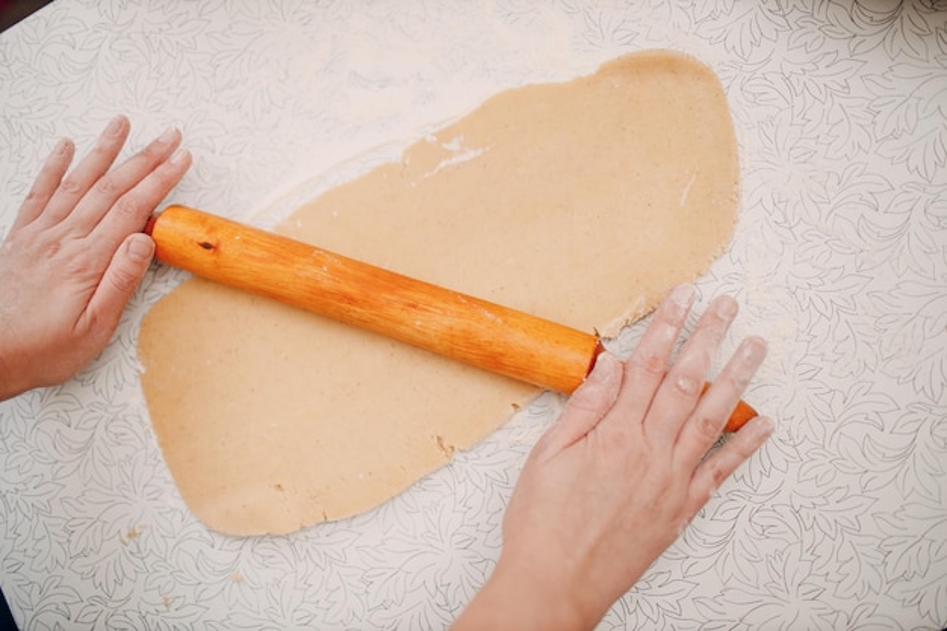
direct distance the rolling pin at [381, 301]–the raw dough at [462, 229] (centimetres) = 6.9
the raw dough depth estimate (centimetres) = 56.5
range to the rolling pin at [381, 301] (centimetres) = 53.6
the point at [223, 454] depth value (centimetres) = 57.2
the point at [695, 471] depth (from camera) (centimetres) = 52.5
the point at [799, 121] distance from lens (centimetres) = 56.8
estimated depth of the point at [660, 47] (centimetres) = 57.6
